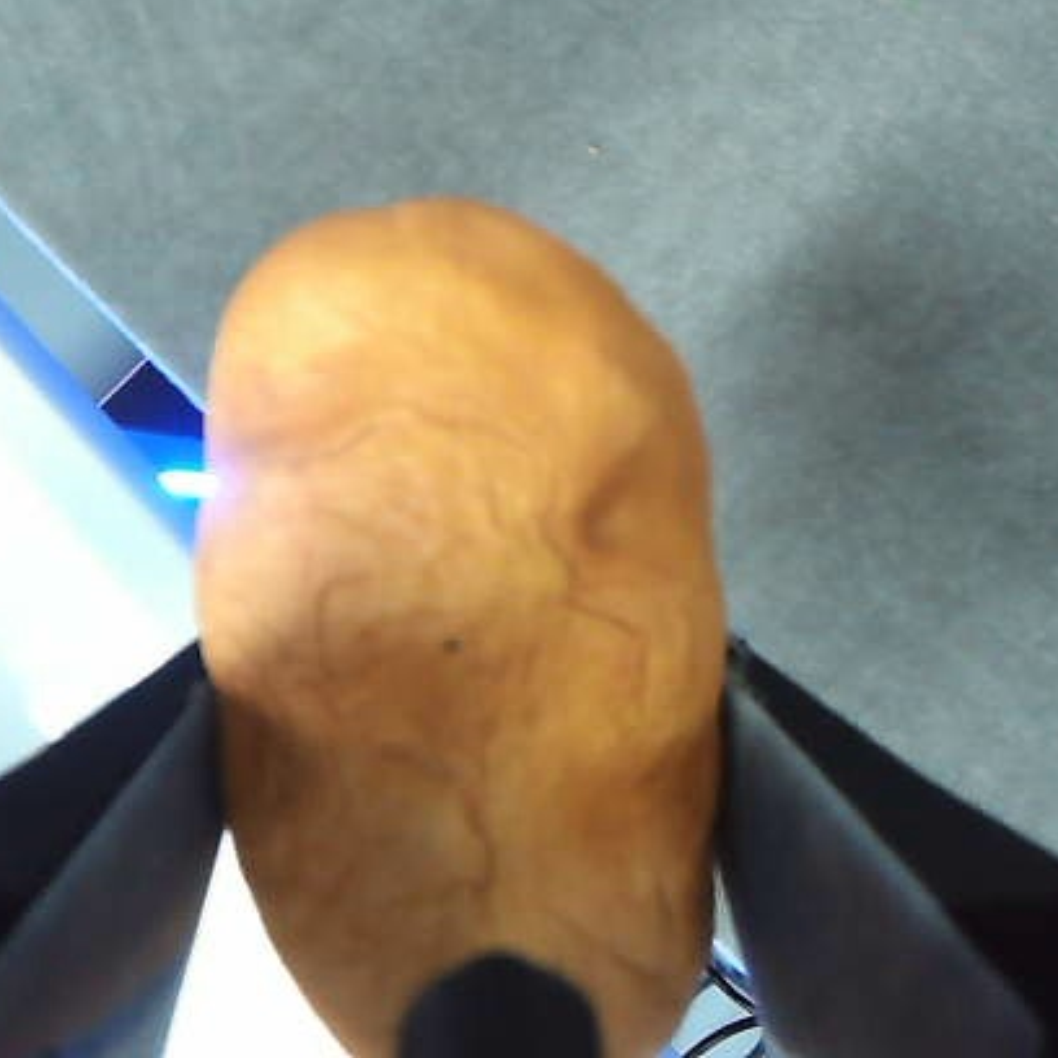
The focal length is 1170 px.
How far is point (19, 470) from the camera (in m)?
0.290
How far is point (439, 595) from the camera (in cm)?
9.9
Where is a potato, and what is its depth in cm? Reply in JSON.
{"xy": [457, 615], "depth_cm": 9.9}
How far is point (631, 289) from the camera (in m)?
0.261
